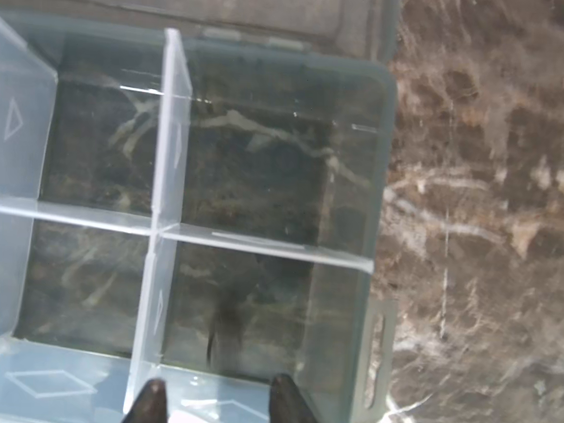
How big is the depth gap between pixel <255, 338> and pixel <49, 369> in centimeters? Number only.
4.0
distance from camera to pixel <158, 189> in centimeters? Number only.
10.0
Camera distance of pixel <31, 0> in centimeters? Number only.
14.6
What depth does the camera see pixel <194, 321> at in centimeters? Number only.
15.7
